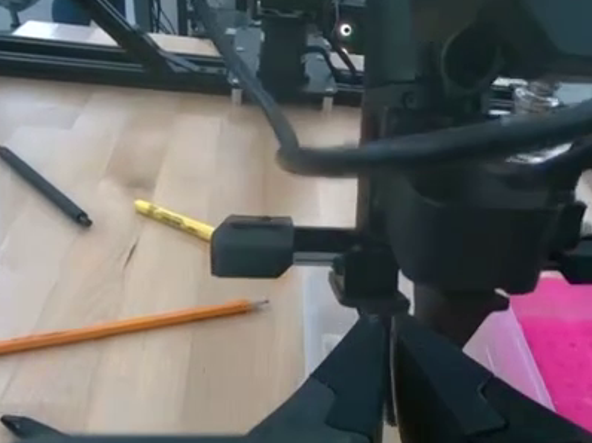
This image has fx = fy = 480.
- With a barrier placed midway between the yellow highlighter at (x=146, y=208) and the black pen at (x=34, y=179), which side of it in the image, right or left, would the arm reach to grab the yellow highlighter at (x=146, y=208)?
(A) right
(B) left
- A
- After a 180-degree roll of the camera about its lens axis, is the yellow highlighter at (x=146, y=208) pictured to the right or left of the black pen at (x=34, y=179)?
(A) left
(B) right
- A
